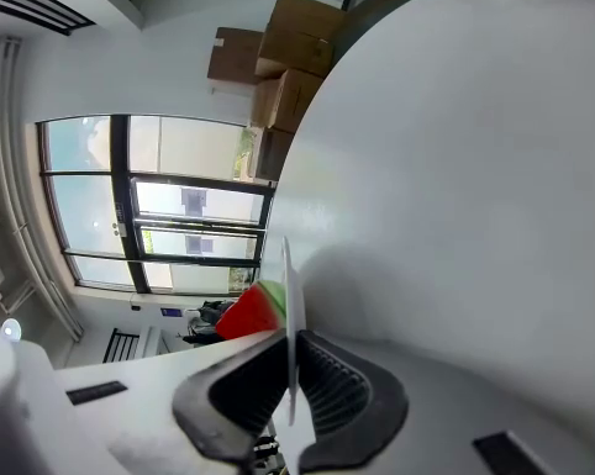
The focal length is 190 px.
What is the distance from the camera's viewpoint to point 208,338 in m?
2.97

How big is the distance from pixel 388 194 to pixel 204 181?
9.945 feet

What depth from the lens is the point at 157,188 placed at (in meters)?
2.47

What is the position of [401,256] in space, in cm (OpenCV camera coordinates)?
(6.0, 1.1, 9.9)

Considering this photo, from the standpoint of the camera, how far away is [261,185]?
114.53 inches

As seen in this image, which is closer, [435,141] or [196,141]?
[435,141]

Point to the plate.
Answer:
(288, 284)

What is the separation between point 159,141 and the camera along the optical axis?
215.9cm

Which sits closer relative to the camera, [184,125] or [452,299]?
[452,299]

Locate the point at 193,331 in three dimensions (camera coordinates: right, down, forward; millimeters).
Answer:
(-1916, 1730, 2958)

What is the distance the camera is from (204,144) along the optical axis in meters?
2.40

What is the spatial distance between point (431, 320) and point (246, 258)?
12.053 ft

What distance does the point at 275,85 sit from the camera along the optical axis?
59.98 inches

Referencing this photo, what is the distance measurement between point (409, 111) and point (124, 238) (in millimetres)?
3944

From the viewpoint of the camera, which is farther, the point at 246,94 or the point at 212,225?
the point at 212,225

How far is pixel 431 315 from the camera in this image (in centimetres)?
8.1

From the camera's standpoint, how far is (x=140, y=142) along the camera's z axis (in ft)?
6.76

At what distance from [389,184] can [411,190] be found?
1.6 centimetres

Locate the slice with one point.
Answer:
(252,309)
